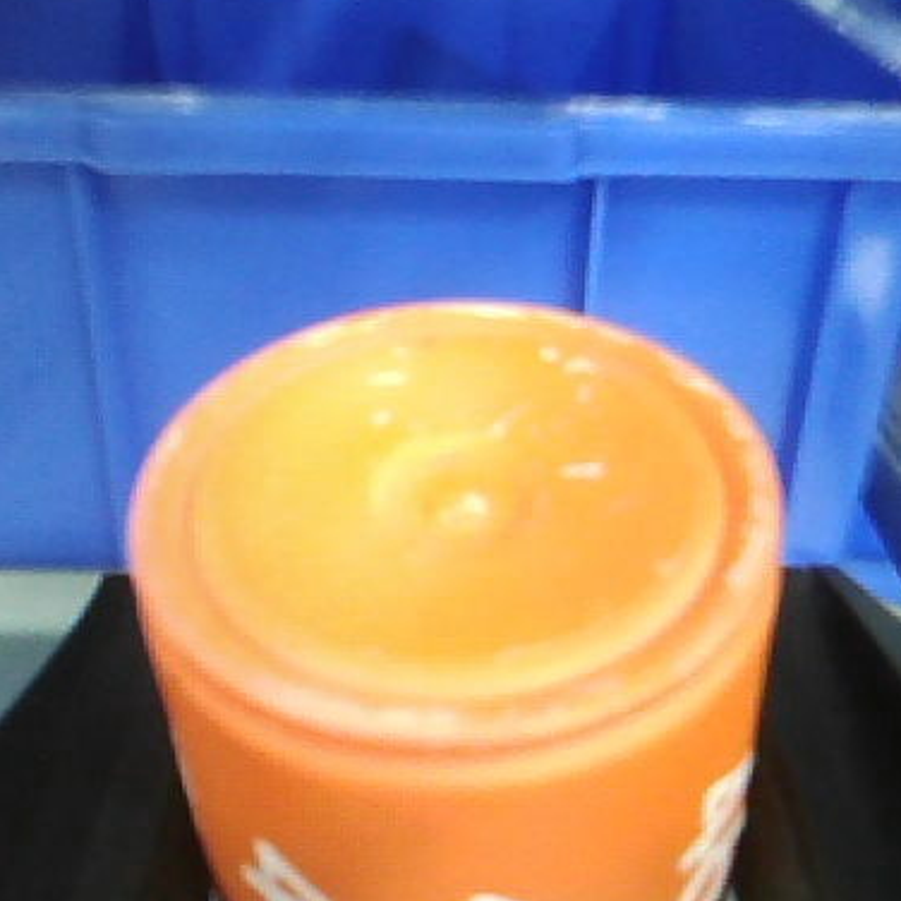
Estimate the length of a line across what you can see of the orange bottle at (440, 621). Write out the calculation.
True size: about 4.2 cm
Edge pixels: (144, 621), (772, 621)
Apparent size = 772 - 144 = 628 px
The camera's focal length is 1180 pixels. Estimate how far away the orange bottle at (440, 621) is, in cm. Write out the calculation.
Distance from the camera = focal length * true size / apparent size = 1180 * 4.2 / 628 = 7.9 cm
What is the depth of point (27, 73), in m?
0.53
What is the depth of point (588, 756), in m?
0.07
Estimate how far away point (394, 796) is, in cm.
7.3
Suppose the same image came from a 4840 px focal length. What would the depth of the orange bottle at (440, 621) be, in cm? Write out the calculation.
Distance from the camera = focal length * true size / apparent size = 4840 * 4.2 / 628 = 32.4 cm
